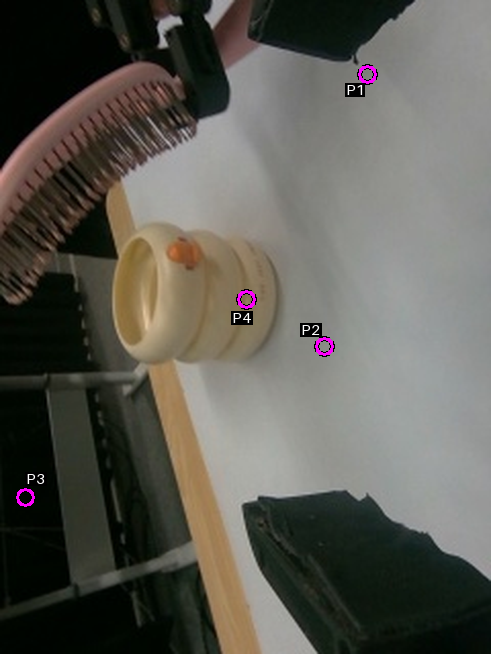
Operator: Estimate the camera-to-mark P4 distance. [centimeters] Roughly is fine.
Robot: 32 cm
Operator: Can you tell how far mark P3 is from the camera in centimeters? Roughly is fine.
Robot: 172 cm
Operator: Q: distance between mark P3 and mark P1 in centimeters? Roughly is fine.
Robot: 190 cm
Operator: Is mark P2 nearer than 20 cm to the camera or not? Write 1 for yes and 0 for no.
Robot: 0
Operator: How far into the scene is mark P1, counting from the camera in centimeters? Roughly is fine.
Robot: 28 cm
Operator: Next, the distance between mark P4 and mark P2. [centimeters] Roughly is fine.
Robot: 7 cm
